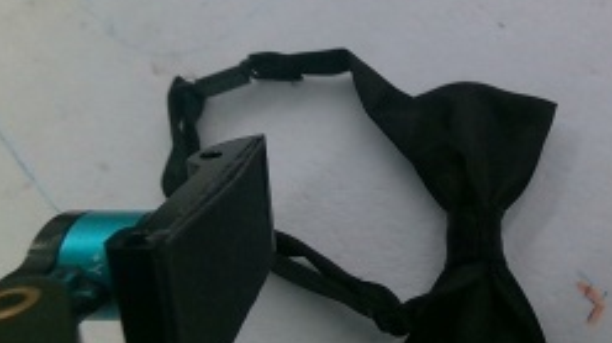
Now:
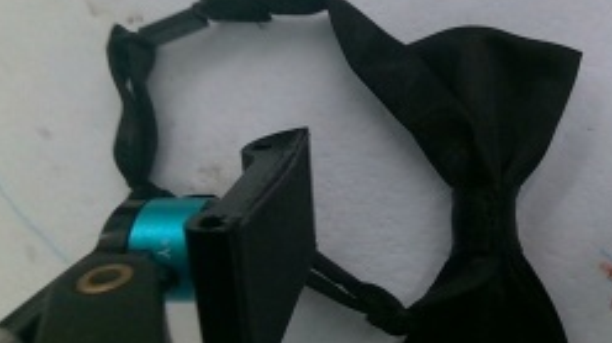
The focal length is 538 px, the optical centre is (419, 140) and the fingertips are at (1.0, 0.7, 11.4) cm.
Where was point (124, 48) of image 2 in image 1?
[182, 94]
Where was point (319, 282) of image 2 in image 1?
[330, 289]
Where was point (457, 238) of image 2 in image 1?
[450, 252]
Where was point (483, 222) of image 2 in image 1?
[472, 233]
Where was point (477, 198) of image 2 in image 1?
[467, 214]
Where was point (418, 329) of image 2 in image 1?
[414, 330]
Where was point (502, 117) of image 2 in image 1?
[490, 153]
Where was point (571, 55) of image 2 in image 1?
[548, 106]
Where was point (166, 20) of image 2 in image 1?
[217, 75]
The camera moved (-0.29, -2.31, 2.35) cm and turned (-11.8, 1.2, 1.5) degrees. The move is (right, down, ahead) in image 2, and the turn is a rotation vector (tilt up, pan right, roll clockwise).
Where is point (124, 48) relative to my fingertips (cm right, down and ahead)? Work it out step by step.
In image 1: (182, 94)
Lens distortion: small
Without the rotation = (182, 94) rotated by (11.8, -1.2, -1.5) degrees = (156, -15)
Parallax in y = -15 - 48 = -63 px
Pixels from centre = -15 - 140 = -155 px
Depth = (focal length * move down - pixels from centre * move ahead) / parallax = (538 * (-2.31) - (-155) * 2.35) / (-63) = (-1242.78 - (-364.25)) / (-63) = -878.53 / (-63) = 13.9 cm
Right of the camera = (x - centre x) * depth / focal length = (124 - 419) * 13.9 / 538 = -7.6 cm
Down from the camera = (y - centre y) * depth / focal length = (48 - 140) * 13.9 / 538 = -2.4 cm
Offset = (right, down, depth) - fingertips = (-7.6, -2.4, 13.9) - (1.0, 0.7, 11.4) = (-8.6, -3.1, 2.5) cm
Between the fingers? no
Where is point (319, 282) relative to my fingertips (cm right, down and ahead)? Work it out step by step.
In image 1: (330, 289)
Lens distortion: small
Without the rotation = (330, 289) rotated by (11.8, -1.2, -1.5) degrees = (324, 177)
Parallax in y = 177 - 282 = -105 px
Pixels from centre = 177 - 140 = 37 px
Depth = (focal length * move down - pixels from centre * move ahead) / parallax = (538 * (-2.31) - 37 * 2.35) / (-105) = (-1242.78 - 86.95) / (-105) = -1329.73 / (-105) = 12.7 cm
Right of the camera = (x - centre x) * depth / focal length = (319 - 419) * 12.7 / 538 = -2.4 cm
Down from the camera = (y - centre y) * depth / focal length = (282 - 140) * 12.7 / 538 = 3.4 cm
Offset = (right, down, depth) - fingertips = (-2.4, 3.4, 12.7) - (1.0, 0.7, 11.4) = (-3.4, 2.7, 1.3) cm
Between the fingers? no
